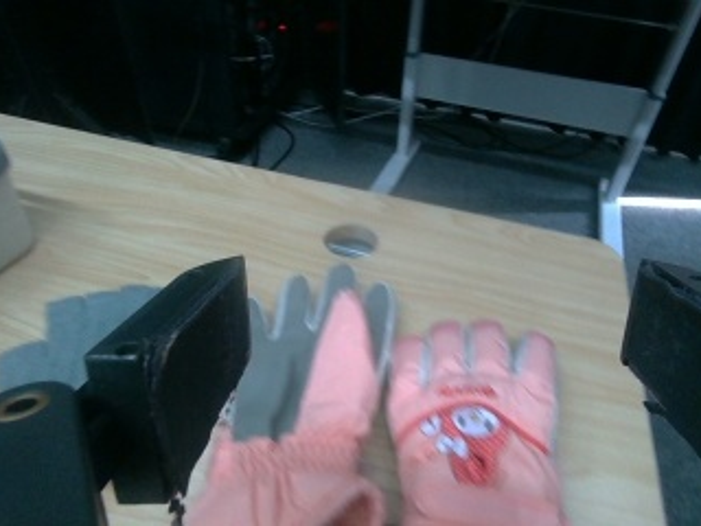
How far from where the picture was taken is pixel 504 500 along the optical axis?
0.22 metres

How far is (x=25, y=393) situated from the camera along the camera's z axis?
2.51 inches

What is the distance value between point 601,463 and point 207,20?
151.2 cm

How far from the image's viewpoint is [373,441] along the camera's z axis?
0.29 meters

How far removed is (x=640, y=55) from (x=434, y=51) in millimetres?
664

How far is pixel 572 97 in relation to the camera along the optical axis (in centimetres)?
141.2

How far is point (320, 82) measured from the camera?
6.455 ft

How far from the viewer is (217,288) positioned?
0.270ft

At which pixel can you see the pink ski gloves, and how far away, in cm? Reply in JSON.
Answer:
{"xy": [397, 428], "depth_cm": 26.7}

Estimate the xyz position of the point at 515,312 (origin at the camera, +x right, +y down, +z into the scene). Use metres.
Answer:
(0.134, 0.040, 0.375)

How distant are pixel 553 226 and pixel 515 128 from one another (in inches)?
27.93

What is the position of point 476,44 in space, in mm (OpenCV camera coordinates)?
(434, -749, 1599)

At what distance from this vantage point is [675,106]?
1.73m

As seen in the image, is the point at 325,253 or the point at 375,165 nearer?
the point at 325,253

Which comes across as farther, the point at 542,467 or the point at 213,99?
the point at 213,99

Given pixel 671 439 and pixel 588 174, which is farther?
pixel 588 174

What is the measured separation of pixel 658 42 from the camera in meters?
1.38

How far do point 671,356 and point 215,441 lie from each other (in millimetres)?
251
